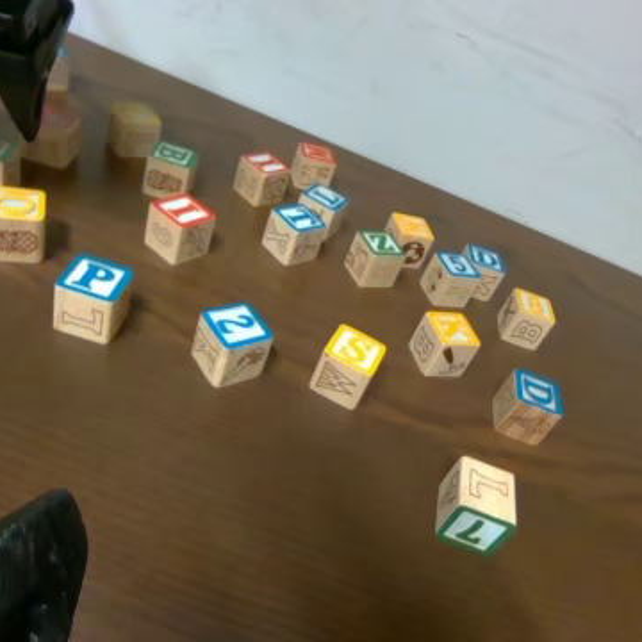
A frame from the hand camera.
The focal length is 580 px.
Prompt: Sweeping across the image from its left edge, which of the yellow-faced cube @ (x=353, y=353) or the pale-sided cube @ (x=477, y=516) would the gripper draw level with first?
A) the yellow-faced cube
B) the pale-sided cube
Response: A

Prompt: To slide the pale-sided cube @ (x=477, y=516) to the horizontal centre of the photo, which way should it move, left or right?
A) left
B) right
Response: A

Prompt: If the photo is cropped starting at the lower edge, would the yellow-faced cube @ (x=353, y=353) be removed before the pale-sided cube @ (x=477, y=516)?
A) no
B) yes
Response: A

